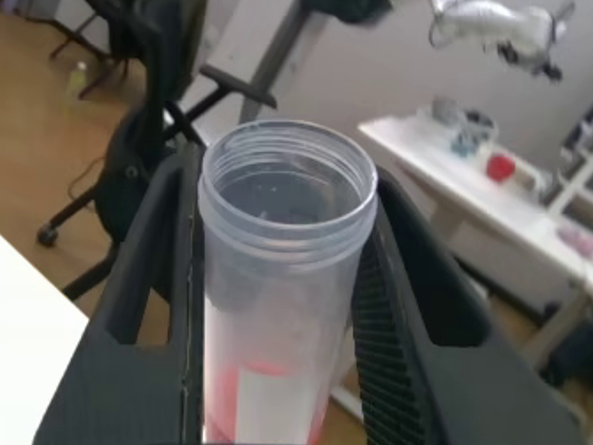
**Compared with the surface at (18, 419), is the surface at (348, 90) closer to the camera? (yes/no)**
no

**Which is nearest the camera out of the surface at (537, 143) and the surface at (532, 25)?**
the surface at (532, 25)

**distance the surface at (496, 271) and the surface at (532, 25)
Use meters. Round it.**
approx. 2.0 m

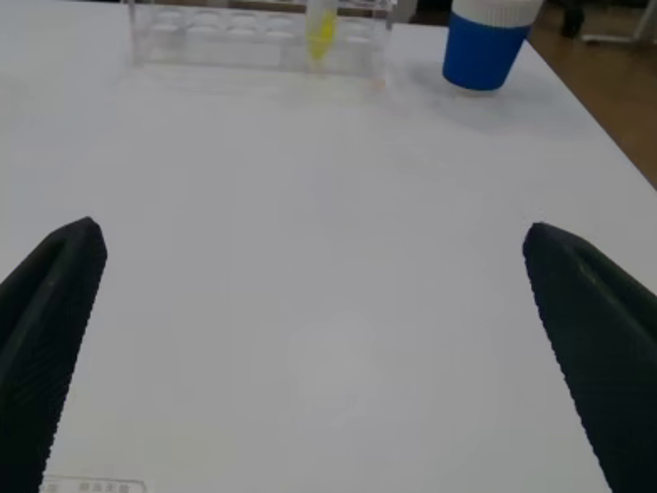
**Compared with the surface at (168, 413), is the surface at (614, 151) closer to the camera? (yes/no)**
no

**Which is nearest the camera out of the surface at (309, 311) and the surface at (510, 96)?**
the surface at (309, 311)

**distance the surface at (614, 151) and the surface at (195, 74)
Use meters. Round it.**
approx. 0.4 m

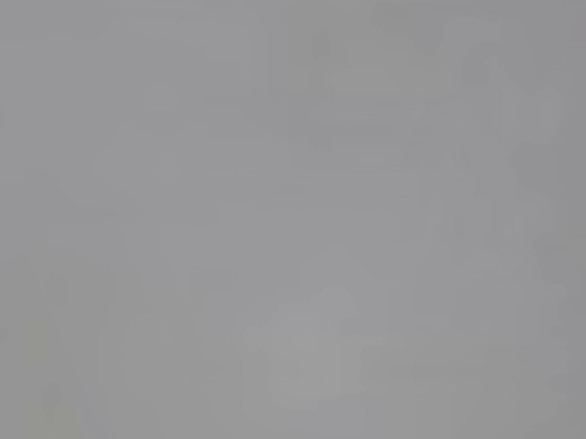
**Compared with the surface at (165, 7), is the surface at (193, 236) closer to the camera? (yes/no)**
yes

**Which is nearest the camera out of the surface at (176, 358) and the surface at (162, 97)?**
the surface at (176, 358)

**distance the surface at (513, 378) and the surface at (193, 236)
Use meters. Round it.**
approx. 0.1 m

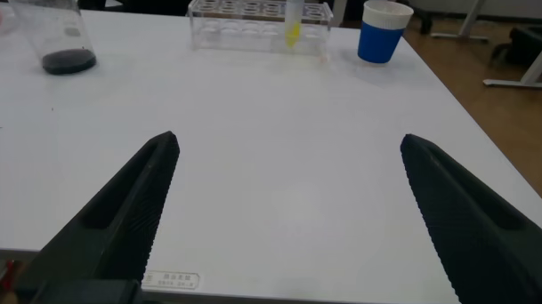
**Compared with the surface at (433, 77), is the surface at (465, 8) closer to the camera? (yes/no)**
no

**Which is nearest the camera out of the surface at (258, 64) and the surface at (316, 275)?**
the surface at (316, 275)

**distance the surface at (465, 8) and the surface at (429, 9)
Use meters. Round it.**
approx. 0.4 m

